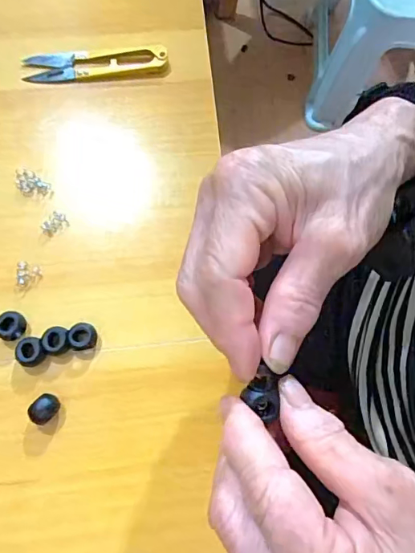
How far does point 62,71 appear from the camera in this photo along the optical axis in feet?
1.13

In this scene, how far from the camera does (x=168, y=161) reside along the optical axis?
0.33m

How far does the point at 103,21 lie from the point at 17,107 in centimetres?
9.8

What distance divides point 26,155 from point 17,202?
3.6 centimetres

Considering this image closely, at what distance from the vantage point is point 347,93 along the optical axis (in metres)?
0.82

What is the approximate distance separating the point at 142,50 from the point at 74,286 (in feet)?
0.61

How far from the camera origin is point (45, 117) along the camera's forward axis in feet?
1.11

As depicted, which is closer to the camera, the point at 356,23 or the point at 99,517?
the point at 99,517

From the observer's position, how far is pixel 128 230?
0.32 meters

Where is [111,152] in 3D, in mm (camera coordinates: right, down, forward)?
(-69, -89, 334)

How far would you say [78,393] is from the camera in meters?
0.29

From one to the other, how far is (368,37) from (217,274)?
69.0 centimetres

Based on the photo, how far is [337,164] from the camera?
0.18m

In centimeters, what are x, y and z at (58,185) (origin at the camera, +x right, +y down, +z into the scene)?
(-10.3, -6.3, 32.5)

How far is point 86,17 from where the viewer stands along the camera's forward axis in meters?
0.36

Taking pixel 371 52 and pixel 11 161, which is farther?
pixel 371 52

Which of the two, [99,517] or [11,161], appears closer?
[99,517]

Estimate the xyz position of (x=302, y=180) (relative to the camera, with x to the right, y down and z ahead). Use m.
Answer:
(0.037, -0.038, 0.181)

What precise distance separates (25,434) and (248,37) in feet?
3.03

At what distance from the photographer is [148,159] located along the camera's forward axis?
333 mm

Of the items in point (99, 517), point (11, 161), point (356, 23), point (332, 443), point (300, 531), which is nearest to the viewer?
point (300, 531)

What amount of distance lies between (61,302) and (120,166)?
0.10 metres

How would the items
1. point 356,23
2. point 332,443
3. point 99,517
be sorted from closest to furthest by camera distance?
point 332,443, point 99,517, point 356,23
